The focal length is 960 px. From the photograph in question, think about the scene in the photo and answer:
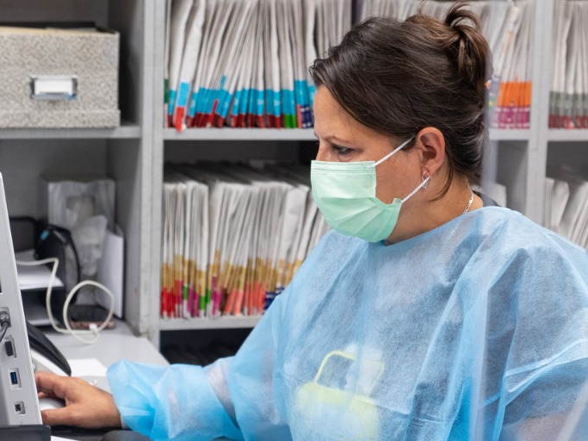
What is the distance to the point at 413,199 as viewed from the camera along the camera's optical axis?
53.6 inches

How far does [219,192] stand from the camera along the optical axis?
215 centimetres

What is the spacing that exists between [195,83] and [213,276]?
17.2 inches

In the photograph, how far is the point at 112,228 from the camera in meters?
2.29

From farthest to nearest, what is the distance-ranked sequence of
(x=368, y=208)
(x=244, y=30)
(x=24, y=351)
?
(x=244, y=30), (x=368, y=208), (x=24, y=351)

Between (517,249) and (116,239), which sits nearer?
(517,249)

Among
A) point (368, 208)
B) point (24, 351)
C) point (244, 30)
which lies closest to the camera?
point (24, 351)

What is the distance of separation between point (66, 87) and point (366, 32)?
0.89 metres

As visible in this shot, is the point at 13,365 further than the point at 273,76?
No

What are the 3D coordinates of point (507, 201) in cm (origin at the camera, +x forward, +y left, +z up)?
(229, -52, 4)

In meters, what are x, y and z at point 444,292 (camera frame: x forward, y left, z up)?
(1.30, -0.21, -0.10)

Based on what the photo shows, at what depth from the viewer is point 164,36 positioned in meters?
2.03

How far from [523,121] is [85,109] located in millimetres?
993

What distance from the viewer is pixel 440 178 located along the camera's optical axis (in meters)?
1.34

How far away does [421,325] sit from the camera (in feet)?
4.29

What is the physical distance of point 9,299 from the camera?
1.07 m

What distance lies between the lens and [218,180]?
2.21 meters

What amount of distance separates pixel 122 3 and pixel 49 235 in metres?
0.55

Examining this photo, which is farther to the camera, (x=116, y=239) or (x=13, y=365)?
(x=116, y=239)

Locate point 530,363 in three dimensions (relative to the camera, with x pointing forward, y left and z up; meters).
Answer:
(1.17, -0.29, -0.18)

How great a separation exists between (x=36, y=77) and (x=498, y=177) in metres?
1.09

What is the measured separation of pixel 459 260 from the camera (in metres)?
1.31

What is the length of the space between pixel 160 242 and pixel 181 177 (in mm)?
192
